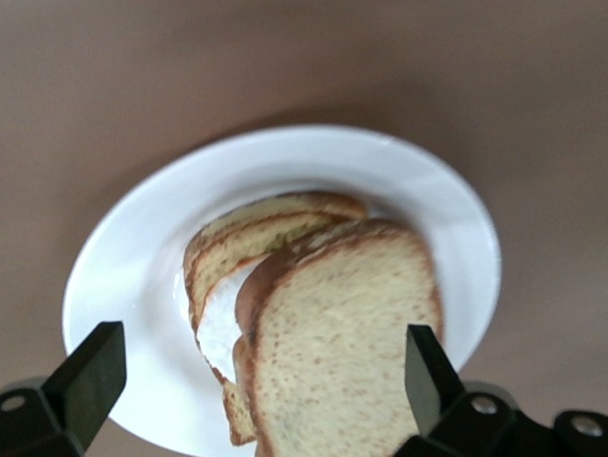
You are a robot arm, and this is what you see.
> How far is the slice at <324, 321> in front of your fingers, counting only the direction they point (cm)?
Roughly 6.1 cm.
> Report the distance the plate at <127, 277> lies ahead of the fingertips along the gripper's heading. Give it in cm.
Looks like 7.4 cm.
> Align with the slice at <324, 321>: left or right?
Right!
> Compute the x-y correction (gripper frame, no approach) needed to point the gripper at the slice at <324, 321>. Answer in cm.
Move the gripper 2.3 cm right and 2.3 cm down.
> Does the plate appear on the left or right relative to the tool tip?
Left, I think.
